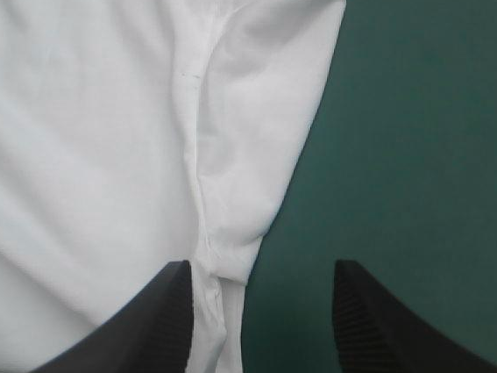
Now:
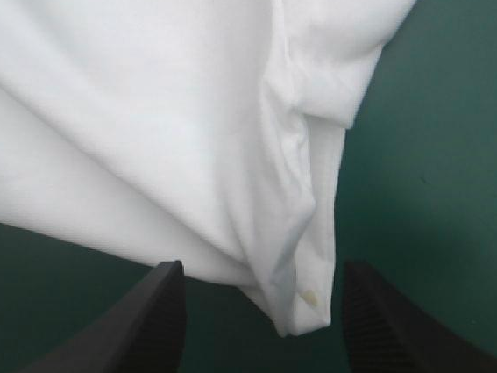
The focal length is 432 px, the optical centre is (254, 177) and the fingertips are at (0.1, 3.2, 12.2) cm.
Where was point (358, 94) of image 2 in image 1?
[250, 266]
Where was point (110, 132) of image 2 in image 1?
[92, 296]
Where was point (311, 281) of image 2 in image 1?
out of view
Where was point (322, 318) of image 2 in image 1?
out of view
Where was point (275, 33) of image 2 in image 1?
[200, 232]
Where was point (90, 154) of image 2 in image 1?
[77, 311]
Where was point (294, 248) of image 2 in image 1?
[215, 365]
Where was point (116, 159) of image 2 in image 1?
[95, 313]
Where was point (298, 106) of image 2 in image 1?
[214, 273]
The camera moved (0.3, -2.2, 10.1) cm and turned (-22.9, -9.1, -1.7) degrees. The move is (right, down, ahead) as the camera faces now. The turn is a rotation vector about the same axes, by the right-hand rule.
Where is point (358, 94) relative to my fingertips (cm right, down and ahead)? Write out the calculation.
Same point in image 1: (250, 266)
Lens distortion: small
Corrected for the turn = (250, 266) rotated by (22.9, 9.1, 1.7) degrees = (320, 92)
Disparity in x = 320 - 358 = -38 px
Pixels from centre = 320 - 254 = 66 px
Depth = (focal length * move right - pixels from centre * move ahead) / disparity = (432 * 0.3 - 66 * 10.1) / (-38) = (129.6 - 666.6) / (-38) = -537 / (-38) = 14.1 cm
Right of the camera = (x - centre x) * depth / focal length = (358 - 254) * 14.1 / 432 = 3.4 cm
Down from the camera = (y - centre y) * depth / focal length = (94 - 177) * 14.1 / 432 = -2.7 cm
Offset = (right, down, depth) - fingertips = (3.4, -2.7, 14.1) - (0.1, 3.2, 12.2) = (3.3, -5.9, 1.9) cm
Between the fingers? no
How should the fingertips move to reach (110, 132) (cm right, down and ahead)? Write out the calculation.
Same point in image 1: (92, 296)
Lens distortion: small
Corrected for the turn = (92, 296) rotated by (22.9, 9.1, 1.7) degrees = (169, 115)
Disparity in x = 169 - 110 = 59 px
Pixels from centre = 169 - 254 = -85 px
Depth = (focal length * move right - pixels from centre * move ahead) / disparity = (432 * 0.3 - (-85) * 10.1) / 59 = (129.6 - (-858.5)) / 59 = 988.1 / 59 = 16.7 cm
Right of the camera = (x - centre x) * depth / focal length = (110 - 254) * 16.7 / 432 = -5.6 cm
Down from the camera = (y - centre y) * depth / focal length = (132 - 177) * 16.7 / 432 = -1.7 cm
Offset = (right, down, depth) - fingertips = (-5.6, -1.7, 16.7) - (0.1, 3.2, 12.2) = (-5.7, -4.9, 4.5) cm
Between the fingers? no
